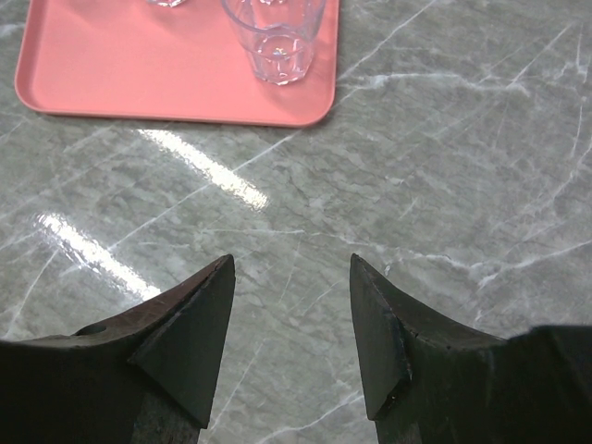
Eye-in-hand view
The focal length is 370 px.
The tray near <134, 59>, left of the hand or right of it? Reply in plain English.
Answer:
Pretty sure it's left.
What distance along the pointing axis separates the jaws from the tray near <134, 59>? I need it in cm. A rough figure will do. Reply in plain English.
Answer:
27 centimetres from the fingertips.
